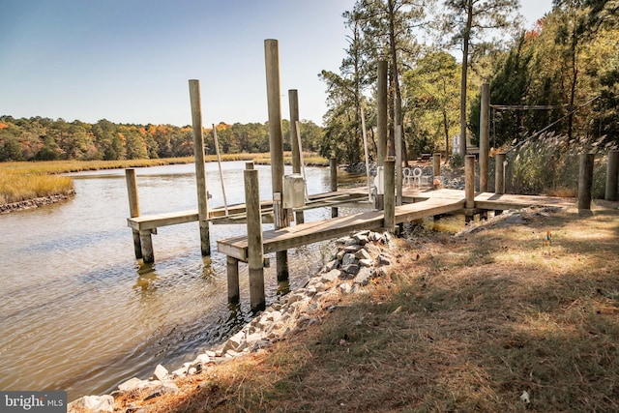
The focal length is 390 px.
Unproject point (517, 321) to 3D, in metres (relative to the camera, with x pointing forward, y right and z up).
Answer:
(3.35, 1.79, -0.99)

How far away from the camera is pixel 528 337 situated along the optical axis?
306cm

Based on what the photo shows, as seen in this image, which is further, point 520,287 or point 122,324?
point 122,324

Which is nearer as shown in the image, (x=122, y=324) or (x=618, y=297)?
(x=618, y=297)

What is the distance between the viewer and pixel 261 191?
79.8 feet

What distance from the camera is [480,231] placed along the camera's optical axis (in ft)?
24.6

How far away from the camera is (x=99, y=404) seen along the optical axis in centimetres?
325

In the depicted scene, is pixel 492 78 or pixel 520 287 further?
pixel 492 78

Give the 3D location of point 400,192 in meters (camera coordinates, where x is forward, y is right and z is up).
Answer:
(10.28, 2.41, 0.36)

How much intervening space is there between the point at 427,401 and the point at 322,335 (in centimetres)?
136

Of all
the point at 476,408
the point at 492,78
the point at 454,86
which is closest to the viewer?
the point at 476,408

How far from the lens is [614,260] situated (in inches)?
183

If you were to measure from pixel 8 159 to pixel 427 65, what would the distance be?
64086 millimetres

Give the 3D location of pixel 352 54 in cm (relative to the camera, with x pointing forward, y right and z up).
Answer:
(2916, 321, 1134)

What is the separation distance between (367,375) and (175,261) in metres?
7.84

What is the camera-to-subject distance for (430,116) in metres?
25.5

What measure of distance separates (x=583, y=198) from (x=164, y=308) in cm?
868

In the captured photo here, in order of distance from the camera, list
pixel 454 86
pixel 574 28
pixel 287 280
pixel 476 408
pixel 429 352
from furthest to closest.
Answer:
pixel 454 86 > pixel 574 28 > pixel 287 280 > pixel 429 352 > pixel 476 408

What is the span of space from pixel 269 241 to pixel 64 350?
332 cm

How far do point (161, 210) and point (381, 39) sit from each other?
16.6 m

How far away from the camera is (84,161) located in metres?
67.6

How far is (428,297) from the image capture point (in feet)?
13.7

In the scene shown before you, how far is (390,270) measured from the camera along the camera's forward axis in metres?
5.31
